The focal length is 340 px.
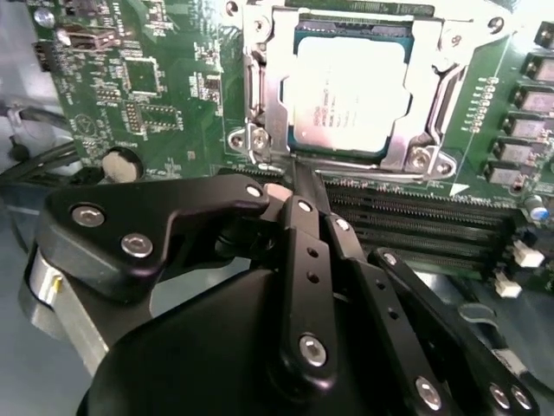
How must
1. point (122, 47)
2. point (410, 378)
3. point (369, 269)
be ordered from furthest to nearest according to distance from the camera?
point (122, 47)
point (369, 269)
point (410, 378)

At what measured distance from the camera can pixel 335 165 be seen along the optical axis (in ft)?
0.505

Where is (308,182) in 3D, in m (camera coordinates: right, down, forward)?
(0.014, -0.010, 0.145)

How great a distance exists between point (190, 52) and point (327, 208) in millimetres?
88

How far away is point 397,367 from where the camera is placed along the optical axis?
0.070m

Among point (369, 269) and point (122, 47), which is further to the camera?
point (122, 47)

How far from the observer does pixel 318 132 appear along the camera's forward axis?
0.145 meters

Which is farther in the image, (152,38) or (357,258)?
(152,38)

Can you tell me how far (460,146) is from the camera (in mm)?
142

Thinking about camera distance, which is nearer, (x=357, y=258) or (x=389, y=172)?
(x=357, y=258)

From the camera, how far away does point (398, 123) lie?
0.137 metres

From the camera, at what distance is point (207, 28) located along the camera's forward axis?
0.138 m

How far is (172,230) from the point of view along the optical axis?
8.7 cm

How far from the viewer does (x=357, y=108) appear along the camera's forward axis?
136 mm

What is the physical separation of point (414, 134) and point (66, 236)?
12.6 cm

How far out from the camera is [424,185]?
156 mm

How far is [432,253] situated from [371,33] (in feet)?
0.364

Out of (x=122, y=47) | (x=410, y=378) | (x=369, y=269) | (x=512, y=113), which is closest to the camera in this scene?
(x=410, y=378)

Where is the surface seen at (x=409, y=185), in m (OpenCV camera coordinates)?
(0.061, -0.009, 0.158)

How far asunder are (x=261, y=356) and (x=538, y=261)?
0.456ft

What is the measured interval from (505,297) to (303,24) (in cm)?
16.4

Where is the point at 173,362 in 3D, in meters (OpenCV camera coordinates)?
(-0.018, 0.027, 0.059)

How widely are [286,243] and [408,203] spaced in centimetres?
9.0
